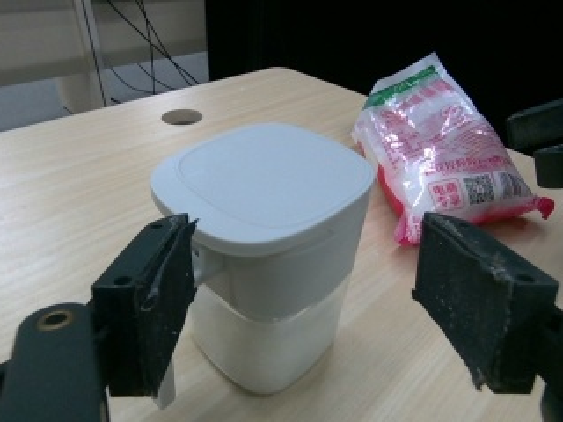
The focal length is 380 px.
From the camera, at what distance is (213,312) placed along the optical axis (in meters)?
0.174

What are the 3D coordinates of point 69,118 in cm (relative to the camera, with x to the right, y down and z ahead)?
(-25.0, -10.9, 44.5)

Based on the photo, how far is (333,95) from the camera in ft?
1.839

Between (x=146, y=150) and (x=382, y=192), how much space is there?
0.242 meters

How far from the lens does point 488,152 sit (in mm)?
306

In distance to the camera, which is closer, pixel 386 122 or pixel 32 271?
pixel 32 271

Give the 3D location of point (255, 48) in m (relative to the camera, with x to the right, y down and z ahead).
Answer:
(-0.091, -0.576, 1.346)

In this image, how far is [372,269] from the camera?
27.7 centimetres

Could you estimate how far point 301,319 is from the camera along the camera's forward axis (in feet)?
0.539

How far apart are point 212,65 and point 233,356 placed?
1457 millimetres

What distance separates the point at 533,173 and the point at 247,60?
1.207 metres

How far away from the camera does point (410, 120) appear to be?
0.367 m

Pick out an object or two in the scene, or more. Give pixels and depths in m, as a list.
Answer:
- container (264,185): 0.152 m

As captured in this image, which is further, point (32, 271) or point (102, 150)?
point (102, 150)

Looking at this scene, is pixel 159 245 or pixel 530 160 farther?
pixel 530 160

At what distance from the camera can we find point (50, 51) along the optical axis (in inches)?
55.49

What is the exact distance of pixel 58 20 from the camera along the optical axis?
1375 millimetres

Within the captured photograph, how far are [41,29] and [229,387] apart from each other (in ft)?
5.300
